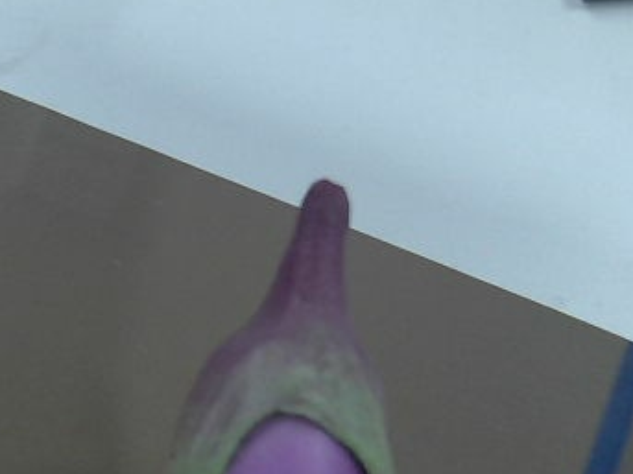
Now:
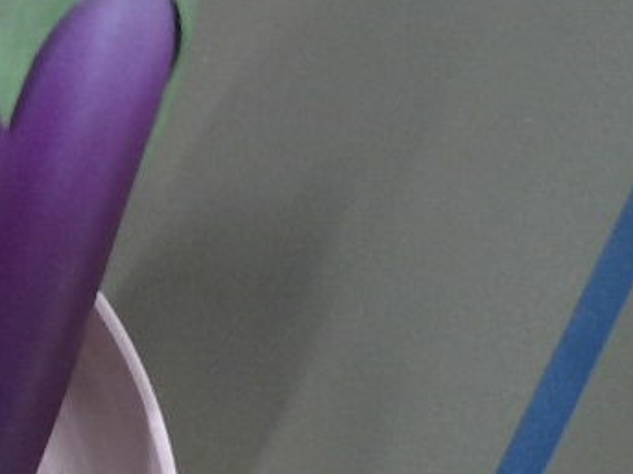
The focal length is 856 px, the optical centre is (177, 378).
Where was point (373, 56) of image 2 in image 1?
[383, 395]
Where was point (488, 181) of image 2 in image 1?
out of view
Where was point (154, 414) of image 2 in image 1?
out of view
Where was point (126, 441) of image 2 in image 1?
out of view
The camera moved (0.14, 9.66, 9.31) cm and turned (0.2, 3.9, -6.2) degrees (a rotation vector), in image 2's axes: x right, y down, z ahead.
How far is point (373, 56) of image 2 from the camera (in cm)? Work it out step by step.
Same point in image 1: (383, 395)
Lens distortion: small
With the camera's turn undone = (383, 395) rotated by (-0.2, -3.9, 6.2) degrees = (319, 416)
Parallax in y = 416 - 56 = 360 px
Pixels from centre = 416 - 378 = 38 px
Depth = (focal length · move down - pixels from centre · move ahead) / parallax = (856 · 9.66 - 38 · 9.31) / 360 = (8268.96 - 353.78) / 360 = 7915.18 / 360 = 22.0 cm
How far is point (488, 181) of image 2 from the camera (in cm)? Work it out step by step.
Same point in image 1: out of view, so can't triangulate
Estimated depth ≈ 21.6 cm
